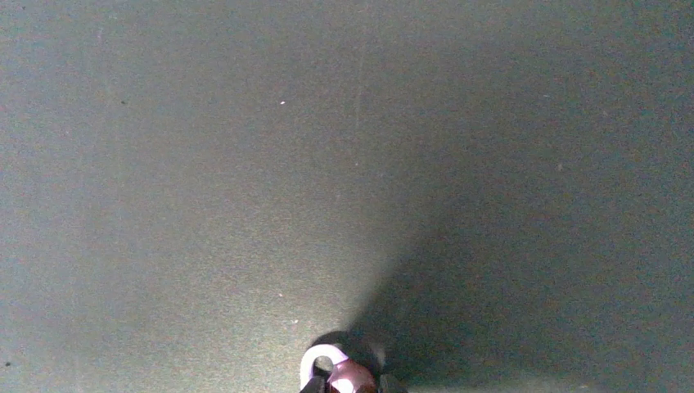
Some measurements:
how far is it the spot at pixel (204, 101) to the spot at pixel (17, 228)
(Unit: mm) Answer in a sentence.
Going straight from the spot at pixel (204, 101) to the spot at pixel (17, 228) covers 118 millimeters.
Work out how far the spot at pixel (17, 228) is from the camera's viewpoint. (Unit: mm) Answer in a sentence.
From the lens, the spot at pixel (17, 228) is about 162 millimeters away.
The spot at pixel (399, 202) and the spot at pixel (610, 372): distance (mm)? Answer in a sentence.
The distance from the spot at pixel (399, 202) to the spot at pixel (610, 372) is 71 millimeters.
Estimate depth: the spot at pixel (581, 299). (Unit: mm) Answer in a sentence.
The z-distance from the camera to the spot at pixel (581, 299) is 93 millimeters.
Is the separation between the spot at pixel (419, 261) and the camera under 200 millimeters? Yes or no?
yes
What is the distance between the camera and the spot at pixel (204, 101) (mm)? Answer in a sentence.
From the lens, the spot at pixel (204, 101) is about 126 millimeters away.
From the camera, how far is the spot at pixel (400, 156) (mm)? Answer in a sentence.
The spot at pixel (400, 156) has a depth from the camera of 106 millimeters.
